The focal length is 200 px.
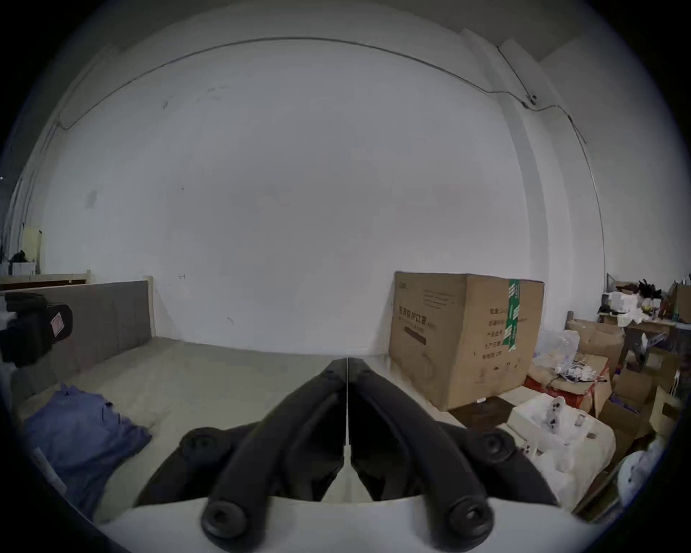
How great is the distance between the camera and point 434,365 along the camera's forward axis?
2.241 feet

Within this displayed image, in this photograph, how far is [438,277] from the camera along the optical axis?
728 millimetres

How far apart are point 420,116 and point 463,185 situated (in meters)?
0.601

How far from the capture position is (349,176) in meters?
1.089

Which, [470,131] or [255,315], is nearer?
[255,315]

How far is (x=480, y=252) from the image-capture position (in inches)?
49.02

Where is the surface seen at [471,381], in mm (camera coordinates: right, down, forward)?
(454, 377, 582)

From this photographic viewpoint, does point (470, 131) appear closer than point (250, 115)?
No

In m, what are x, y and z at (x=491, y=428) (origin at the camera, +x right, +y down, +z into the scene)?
(0.469, 0.487, 0.420)

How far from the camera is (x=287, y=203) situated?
41.19 inches

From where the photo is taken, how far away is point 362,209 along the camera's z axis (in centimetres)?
111.1

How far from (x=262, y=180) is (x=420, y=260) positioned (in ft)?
3.420

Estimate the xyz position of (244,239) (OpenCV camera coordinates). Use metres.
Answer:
(-0.551, -0.202, 1.018)

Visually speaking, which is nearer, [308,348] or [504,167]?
[308,348]

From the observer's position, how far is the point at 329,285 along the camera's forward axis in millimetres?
1103

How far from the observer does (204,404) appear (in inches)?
19.04

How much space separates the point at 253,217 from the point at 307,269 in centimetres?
41.8

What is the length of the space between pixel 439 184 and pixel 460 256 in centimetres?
49.7

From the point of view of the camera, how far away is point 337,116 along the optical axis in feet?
3.446

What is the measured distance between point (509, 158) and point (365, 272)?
169.7 centimetres

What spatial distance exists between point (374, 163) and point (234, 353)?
4.420ft
